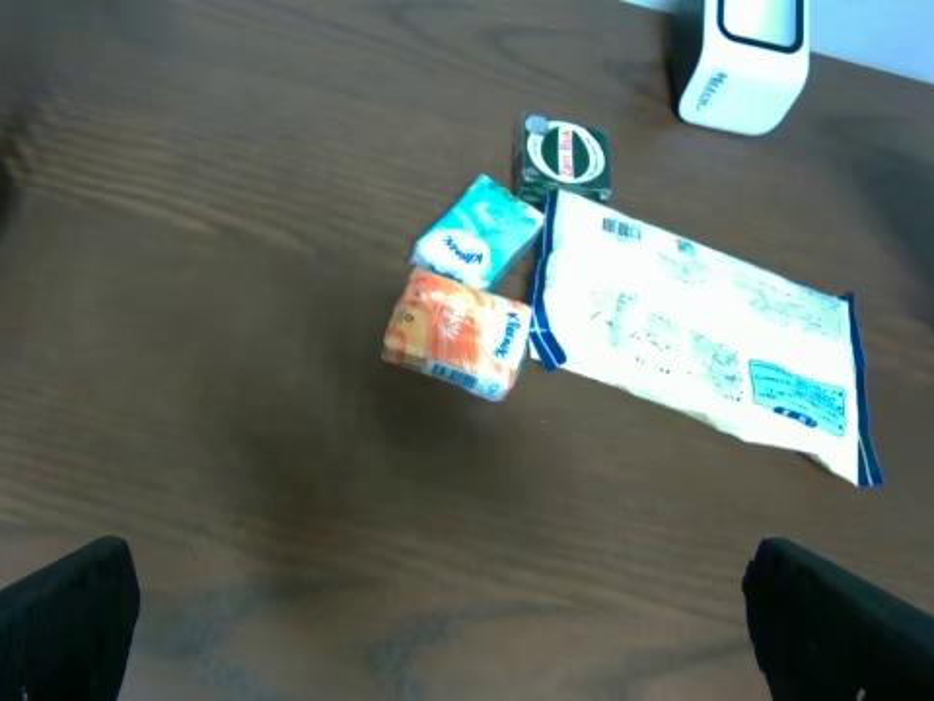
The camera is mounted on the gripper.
<question>What's the distance from the claw tips to the orange box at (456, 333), in cm?</question>
<answer>25.4</answer>
<question>would 60 centimetres of forward travel leave the gripper short of the large white pack
Answer yes or no.</question>
<answer>No.</answer>
<question>Suppose you drive the end effector forward by 40 centimetres. Would you still come up short of the teal packet? Answer yes or no.</question>
<answer>No.</answer>
<question>What side-to-side motion aligns the claw with the teal packet, in cm? Positive means right.</question>
<answer>2.1</answer>
<question>Does the large white pack appear on the left or right relative to the tool tip?</question>
<answer>right</answer>
